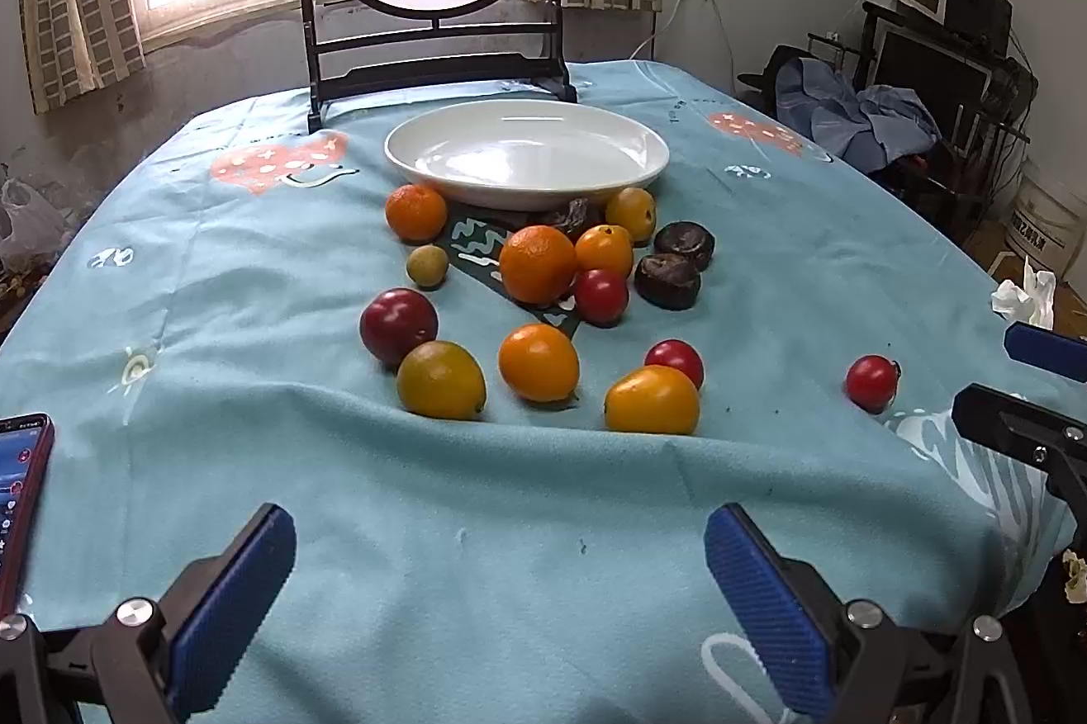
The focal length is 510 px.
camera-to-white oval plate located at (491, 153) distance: 0.463 metres.
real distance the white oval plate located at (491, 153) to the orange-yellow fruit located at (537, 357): 0.309 metres.
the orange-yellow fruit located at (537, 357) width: 0.037 metres.
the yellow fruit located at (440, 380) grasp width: 0.038 metres.
